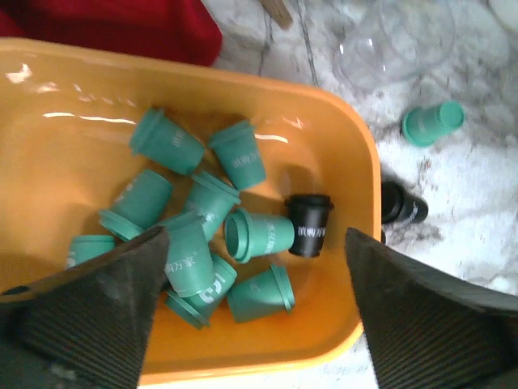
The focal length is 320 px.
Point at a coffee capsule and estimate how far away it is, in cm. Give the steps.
Pixel: (259, 235)
Edges: (225, 235), (294, 235)
Apparent span = 294 − 225 = 69 px
Actual span ≈ 4.7 cm
Depth = focal length × actual span / apparent span = 320 × 4.7 / 69 = 21.8 cm
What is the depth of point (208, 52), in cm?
22.5
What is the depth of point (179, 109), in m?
0.212
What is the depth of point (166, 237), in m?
0.144
